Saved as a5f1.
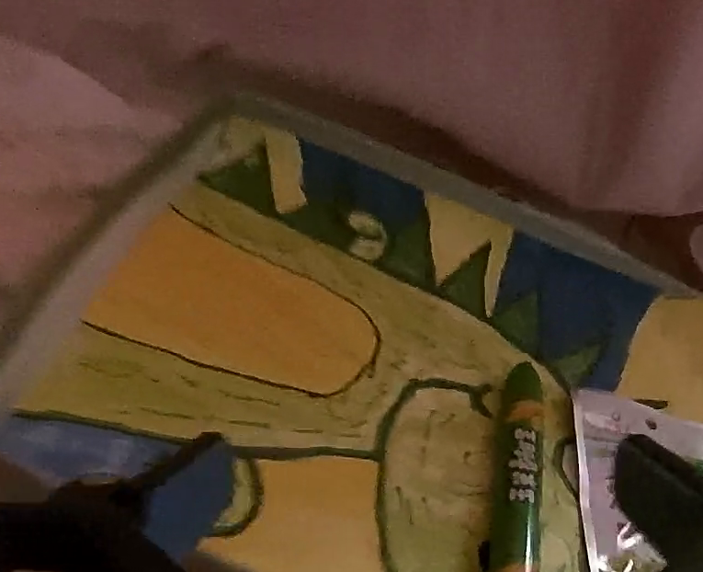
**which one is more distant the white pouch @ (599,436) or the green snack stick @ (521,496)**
white pouch

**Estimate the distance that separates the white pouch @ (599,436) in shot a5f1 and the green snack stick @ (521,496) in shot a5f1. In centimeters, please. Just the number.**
6.5

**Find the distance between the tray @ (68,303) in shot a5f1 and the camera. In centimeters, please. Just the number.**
23.8

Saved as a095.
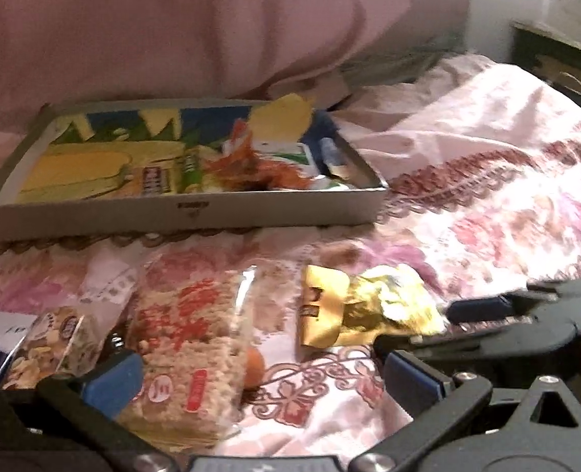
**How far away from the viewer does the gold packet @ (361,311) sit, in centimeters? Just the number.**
24.1

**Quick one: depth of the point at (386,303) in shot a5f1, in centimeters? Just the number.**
31.7

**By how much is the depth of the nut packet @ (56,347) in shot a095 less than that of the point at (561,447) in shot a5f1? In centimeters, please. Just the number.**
11.3

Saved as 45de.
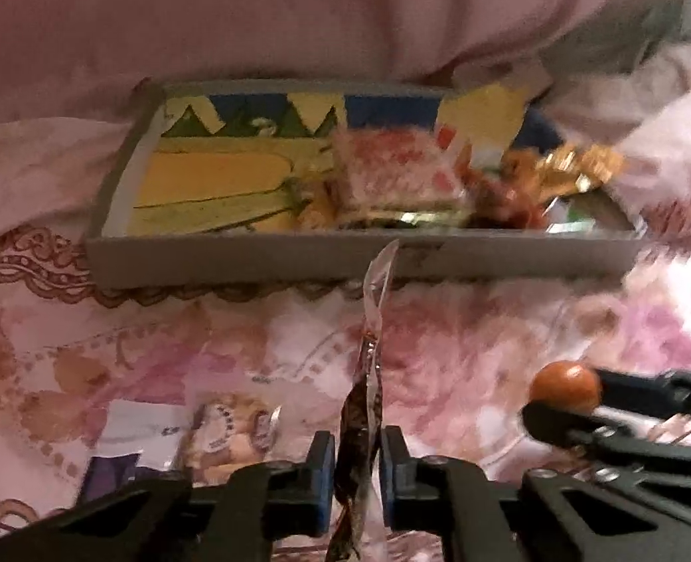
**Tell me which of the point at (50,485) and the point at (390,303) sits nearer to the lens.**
point at (50,485)

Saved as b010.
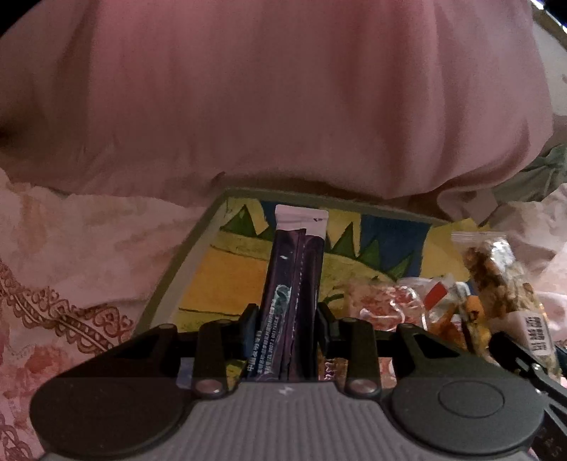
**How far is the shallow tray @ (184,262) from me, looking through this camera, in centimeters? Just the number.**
23.9

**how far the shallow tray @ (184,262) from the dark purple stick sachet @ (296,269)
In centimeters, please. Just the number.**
12.9

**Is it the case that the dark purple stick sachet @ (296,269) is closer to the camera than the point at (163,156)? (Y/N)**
Y

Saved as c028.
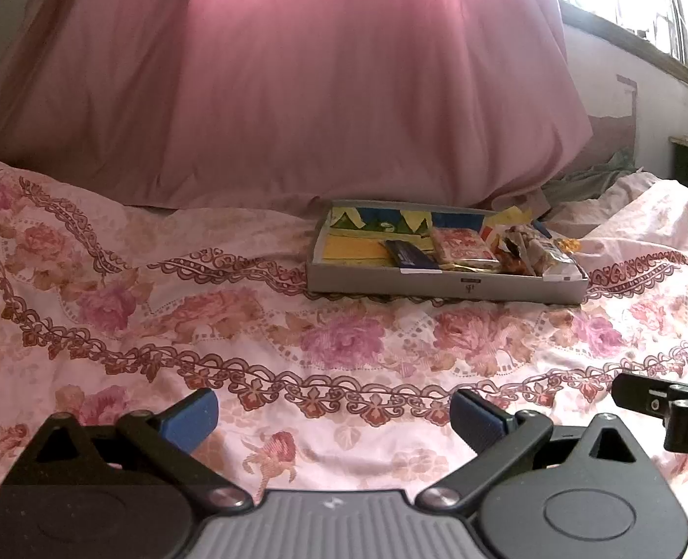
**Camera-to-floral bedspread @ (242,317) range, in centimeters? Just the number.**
36.0

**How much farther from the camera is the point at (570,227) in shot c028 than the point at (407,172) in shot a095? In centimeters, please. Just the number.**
19.0

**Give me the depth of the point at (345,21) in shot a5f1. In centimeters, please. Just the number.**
42.5

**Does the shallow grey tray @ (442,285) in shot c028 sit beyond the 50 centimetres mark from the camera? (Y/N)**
N

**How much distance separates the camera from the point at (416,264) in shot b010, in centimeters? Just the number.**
28.7

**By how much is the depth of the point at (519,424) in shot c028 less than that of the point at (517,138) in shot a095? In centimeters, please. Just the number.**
39.3

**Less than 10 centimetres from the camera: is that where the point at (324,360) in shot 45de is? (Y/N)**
N

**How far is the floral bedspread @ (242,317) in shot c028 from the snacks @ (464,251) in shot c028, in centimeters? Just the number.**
26.6

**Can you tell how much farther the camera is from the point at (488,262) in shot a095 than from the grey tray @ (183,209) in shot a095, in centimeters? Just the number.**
5.1

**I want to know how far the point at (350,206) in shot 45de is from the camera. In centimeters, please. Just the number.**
27.5

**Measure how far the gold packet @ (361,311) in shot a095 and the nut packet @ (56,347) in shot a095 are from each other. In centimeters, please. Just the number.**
18.6

